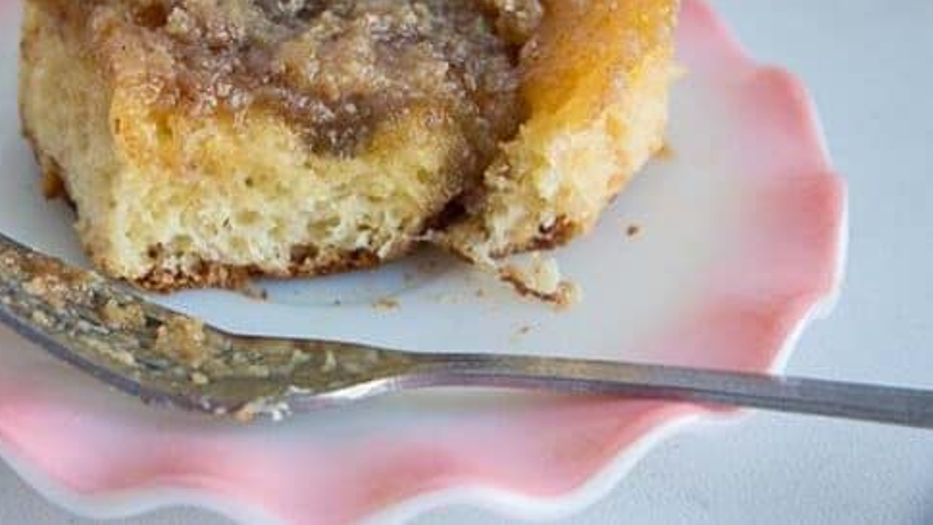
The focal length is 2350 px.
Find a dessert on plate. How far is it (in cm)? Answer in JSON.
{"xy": [333, 64], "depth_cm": 32.0}
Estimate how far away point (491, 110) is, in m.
0.325
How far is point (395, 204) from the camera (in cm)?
32.5
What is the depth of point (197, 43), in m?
0.323
